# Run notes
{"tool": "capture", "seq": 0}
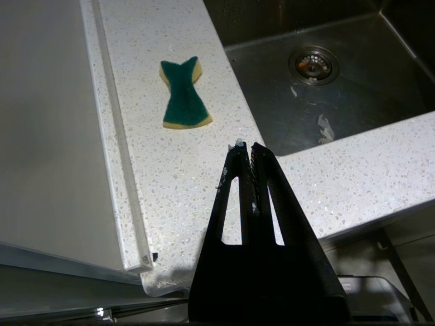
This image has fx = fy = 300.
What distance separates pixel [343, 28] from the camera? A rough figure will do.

69 centimeters

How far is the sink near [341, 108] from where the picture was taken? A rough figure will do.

59 centimeters

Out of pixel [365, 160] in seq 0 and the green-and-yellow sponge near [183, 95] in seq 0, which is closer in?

pixel [365, 160] in seq 0

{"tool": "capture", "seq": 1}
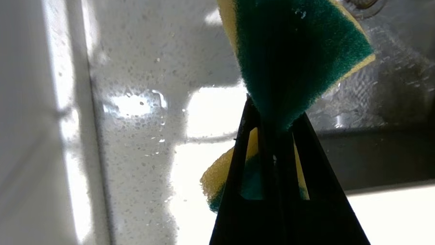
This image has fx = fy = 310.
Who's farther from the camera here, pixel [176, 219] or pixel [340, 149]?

pixel [340, 149]

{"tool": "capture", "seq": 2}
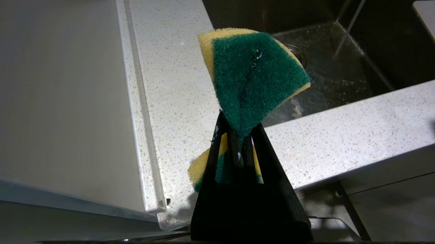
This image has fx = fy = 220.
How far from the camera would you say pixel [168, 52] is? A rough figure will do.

41 centimeters

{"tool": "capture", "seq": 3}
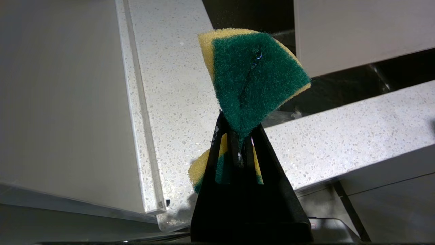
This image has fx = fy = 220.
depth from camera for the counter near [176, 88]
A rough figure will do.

37 centimeters

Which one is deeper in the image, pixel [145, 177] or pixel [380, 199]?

pixel [380, 199]

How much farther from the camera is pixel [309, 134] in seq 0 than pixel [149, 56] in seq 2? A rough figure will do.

17 centimeters

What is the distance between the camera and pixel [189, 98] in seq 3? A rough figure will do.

36 centimeters

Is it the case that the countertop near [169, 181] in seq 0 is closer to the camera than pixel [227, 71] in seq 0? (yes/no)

yes

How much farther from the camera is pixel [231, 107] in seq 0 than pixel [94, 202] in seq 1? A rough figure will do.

6 centimeters

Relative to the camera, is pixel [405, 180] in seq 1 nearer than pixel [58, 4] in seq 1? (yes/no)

no

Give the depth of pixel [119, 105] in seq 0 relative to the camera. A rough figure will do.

37 centimeters

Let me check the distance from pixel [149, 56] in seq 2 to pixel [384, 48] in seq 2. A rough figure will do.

60 centimeters

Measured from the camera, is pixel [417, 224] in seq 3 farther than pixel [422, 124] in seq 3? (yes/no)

yes

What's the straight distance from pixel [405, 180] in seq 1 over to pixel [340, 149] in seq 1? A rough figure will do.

12 centimeters

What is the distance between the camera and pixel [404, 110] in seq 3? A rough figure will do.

34 centimeters

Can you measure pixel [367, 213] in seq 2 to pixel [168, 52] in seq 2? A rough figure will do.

98 centimeters

